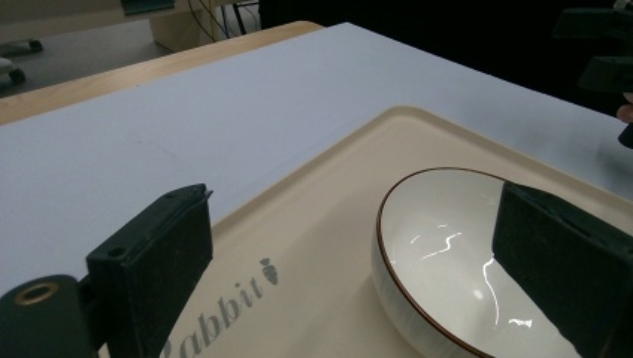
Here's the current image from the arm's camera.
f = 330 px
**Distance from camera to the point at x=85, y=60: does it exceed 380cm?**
No.

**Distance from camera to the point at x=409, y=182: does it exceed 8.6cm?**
Yes.

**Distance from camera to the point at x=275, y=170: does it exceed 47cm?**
No.

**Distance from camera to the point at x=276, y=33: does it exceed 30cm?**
Yes.

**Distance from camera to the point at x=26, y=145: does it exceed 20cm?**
Yes.

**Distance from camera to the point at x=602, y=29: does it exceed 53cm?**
No.

